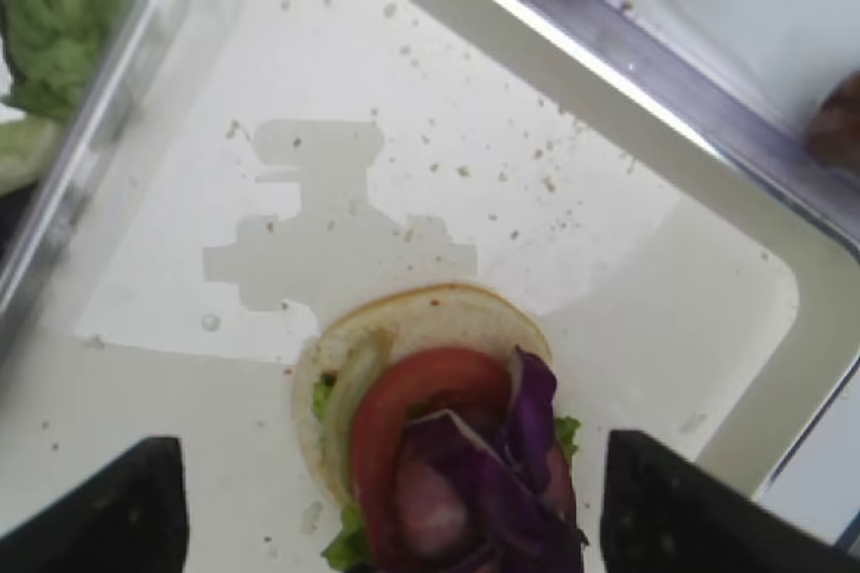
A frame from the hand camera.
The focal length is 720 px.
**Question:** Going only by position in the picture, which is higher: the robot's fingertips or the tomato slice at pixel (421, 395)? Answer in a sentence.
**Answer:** In the picture, the tomato slice at pixel (421, 395) appears higher than the robot's fingertips.

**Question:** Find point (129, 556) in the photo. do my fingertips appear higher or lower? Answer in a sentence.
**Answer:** The fingertips are higher in the photo.

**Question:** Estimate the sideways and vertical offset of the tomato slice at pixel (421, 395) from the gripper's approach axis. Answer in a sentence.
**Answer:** Shift 1 cm right and 3 cm down.

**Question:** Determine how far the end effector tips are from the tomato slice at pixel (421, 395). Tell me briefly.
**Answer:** Close to 10 cm.

